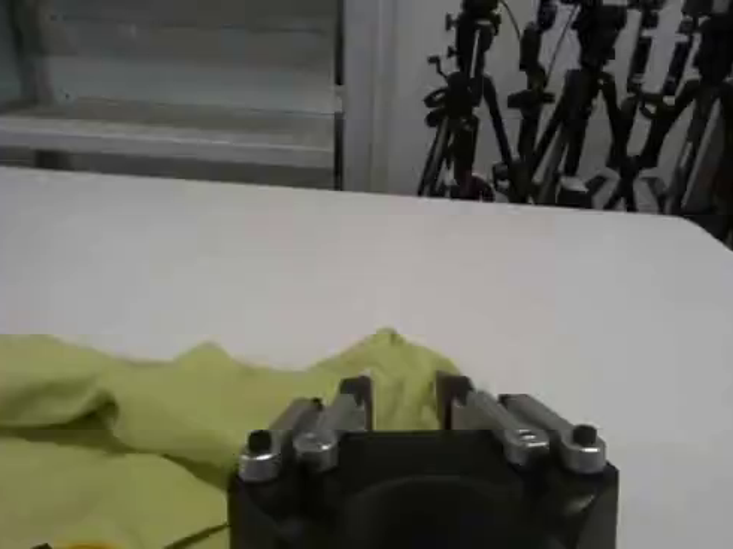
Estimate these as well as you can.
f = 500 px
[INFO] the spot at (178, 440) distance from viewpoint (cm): 23.6
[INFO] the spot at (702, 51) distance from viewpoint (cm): 101.6
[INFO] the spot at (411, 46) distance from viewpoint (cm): 139.6
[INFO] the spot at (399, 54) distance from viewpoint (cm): 140.3
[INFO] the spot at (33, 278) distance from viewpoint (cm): 39.2
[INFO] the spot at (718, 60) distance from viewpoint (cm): 100.1
